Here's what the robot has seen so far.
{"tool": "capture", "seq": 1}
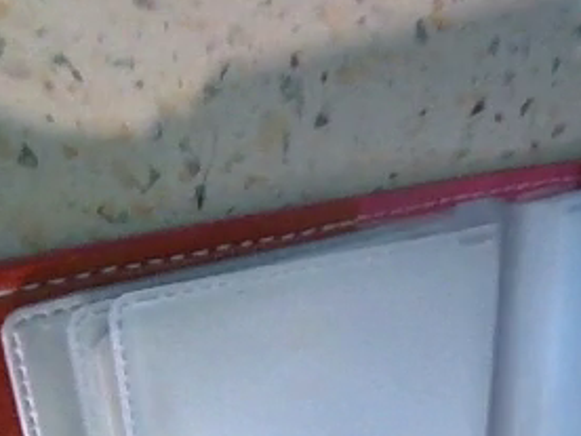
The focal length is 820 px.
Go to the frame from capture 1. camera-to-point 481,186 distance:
12.4 cm.
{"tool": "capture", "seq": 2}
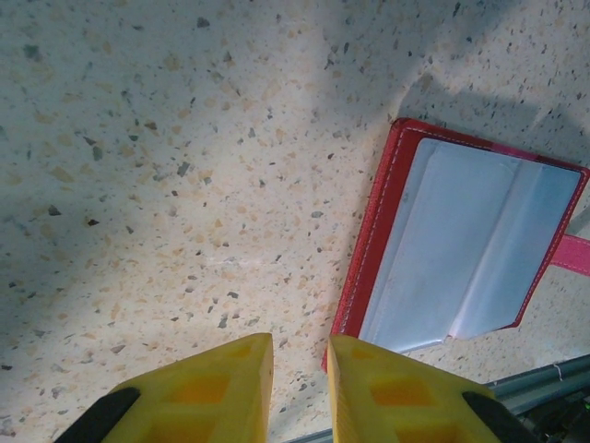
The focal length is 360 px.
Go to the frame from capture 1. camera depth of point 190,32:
10.4 cm.
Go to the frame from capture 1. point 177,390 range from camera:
10.7 cm.
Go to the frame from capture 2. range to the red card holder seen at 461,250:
15.8 cm.
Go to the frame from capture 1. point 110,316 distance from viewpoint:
10.1 cm.
